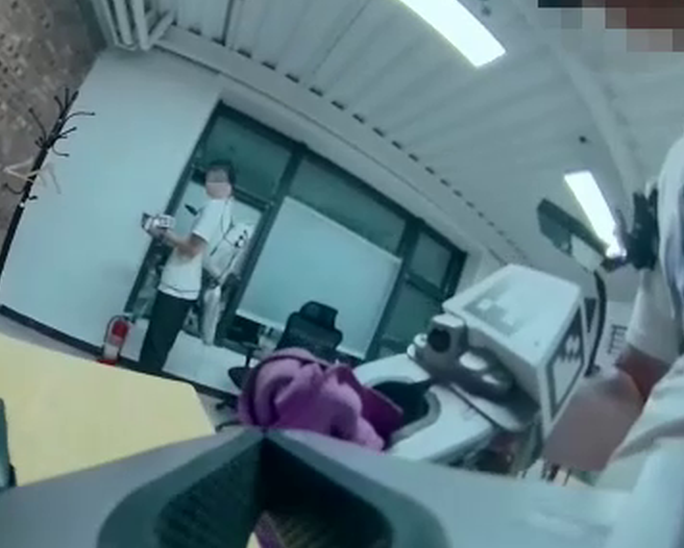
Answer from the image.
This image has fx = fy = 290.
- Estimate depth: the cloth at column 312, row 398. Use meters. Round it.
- roughly 0.12 meters
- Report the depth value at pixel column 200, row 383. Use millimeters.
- roughly 2187 millimeters
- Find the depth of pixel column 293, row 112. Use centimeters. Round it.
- roughly 240 centimeters
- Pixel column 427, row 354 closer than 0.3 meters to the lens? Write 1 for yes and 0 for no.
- 1
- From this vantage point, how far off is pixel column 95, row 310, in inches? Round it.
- roughly 69 inches
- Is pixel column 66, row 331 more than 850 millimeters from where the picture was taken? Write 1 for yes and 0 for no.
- 1
